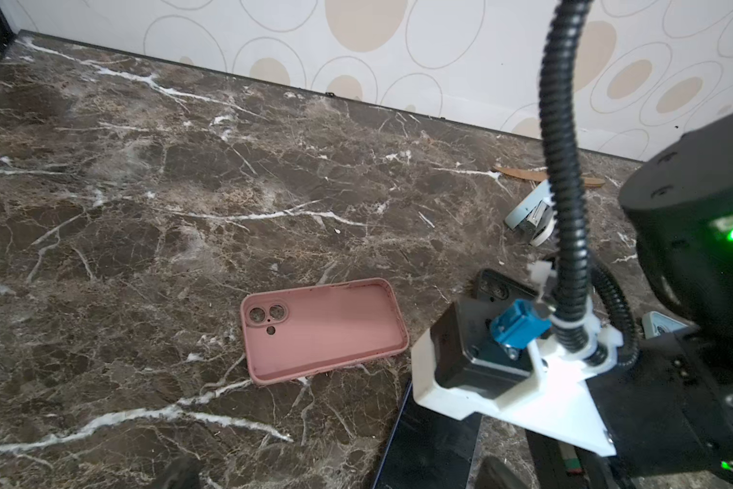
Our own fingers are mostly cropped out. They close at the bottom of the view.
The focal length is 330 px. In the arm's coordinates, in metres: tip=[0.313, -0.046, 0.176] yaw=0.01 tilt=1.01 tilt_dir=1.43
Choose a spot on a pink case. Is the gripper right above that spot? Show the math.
Pink case: at (339, 327)
Spot straight below the gripper: (278, 487)
Offset right in the image ≈ 0.045 m
Offset up in the image ≈ 0.121 m
Image right, in the arm's axes = (cos(yaw), sin(yaw)) = (cos(0.01), sin(0.01)) = (1.000, 0.010)
Image up, in the arm's axes = (-sin(yaw), cos(yaw)) = (-0.010, 1.000)
Move = offset right × image right + offset up × image up = 0.045 × (1.000, 0.010) + 0.121 × (-0.010, 1.000) = (0.044, 0.121) m
New position = tip + move = (0.313, -0.046) + (0.044, 0.121) = (0.357, 0.075) m
Length of the move = √(0.044² + 0.121²) = 0.129 m
Lined up (within 0.02 m)? 0.129 ≥ 0.02, so no
